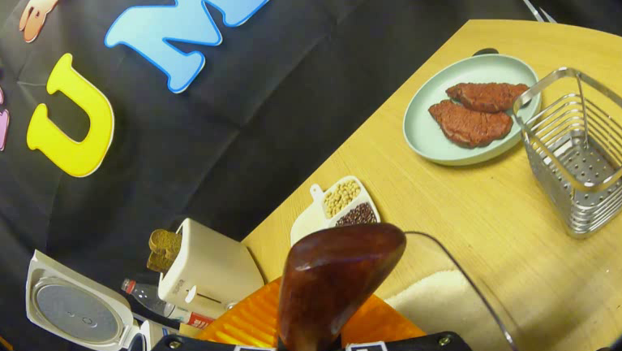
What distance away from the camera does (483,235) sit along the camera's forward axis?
20.6 centimetres

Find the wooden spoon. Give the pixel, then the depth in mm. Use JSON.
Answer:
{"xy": [325, 275], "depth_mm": 61}

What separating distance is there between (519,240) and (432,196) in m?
0.129

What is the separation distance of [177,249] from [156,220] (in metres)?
0.305

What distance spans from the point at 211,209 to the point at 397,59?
61.9 cm

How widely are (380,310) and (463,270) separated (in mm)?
153

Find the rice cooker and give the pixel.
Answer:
[78,312]

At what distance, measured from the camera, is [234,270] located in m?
0.373

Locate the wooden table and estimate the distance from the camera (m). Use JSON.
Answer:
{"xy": [499, 227], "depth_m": 0.196}

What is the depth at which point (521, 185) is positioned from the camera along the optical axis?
19.8cm

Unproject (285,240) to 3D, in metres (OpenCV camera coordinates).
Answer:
(-0.046, 0.135, 0.469)

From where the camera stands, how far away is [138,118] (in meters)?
0.506

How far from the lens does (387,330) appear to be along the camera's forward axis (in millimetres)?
85

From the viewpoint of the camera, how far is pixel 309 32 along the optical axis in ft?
1.615

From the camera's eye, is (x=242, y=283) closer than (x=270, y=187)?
Yes

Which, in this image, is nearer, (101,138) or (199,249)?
(199,249)

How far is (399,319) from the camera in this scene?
92 mm

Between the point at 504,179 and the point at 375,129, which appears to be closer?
the point at 504,179

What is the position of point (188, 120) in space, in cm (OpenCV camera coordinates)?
(-27.9, -14.0, 53.8)

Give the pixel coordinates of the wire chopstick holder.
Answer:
[585, 149]

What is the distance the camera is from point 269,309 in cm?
10.1
